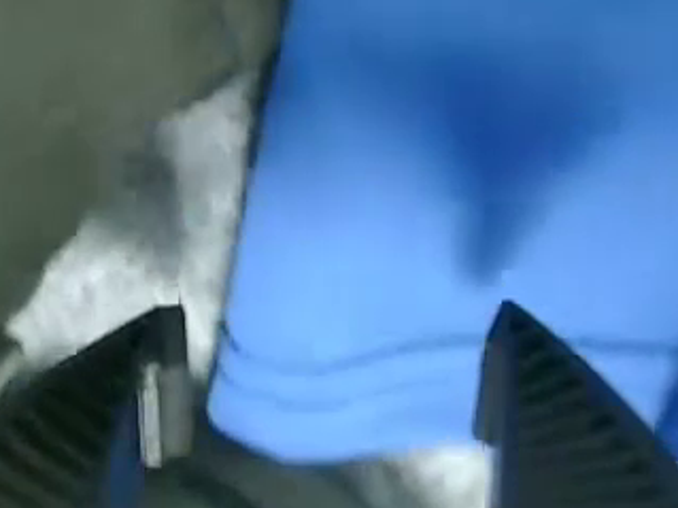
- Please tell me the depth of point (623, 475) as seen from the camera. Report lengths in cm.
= 9.7
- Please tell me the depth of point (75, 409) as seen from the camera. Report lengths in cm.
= 10.8
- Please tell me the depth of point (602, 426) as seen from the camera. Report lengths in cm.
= 10.5
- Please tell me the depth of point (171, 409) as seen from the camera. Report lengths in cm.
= 12.3
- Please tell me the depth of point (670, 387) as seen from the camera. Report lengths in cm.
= 17.3
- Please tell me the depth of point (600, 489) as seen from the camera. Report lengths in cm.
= 9.5
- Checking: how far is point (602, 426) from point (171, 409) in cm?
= 5.1
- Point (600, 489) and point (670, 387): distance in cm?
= 8.4
